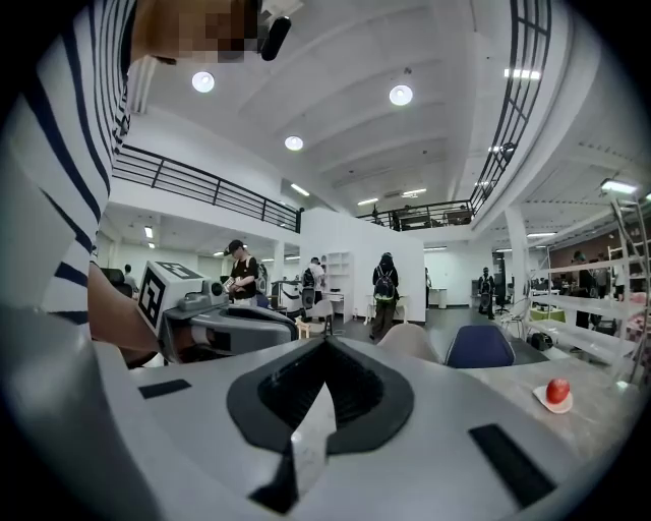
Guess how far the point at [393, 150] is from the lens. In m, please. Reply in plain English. About 4.53 meters.
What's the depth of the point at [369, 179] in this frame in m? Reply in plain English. Its depth is about 6.24 meters.
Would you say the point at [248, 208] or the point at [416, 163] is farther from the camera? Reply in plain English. The point at [416, 163] is more distant.
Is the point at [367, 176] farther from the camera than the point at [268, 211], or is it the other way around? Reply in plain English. I think the point at [367, 176].
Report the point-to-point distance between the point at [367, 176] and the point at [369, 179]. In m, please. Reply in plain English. I'd say 0.29 meters.
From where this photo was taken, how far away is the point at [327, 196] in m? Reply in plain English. Close to 6.56 meters.
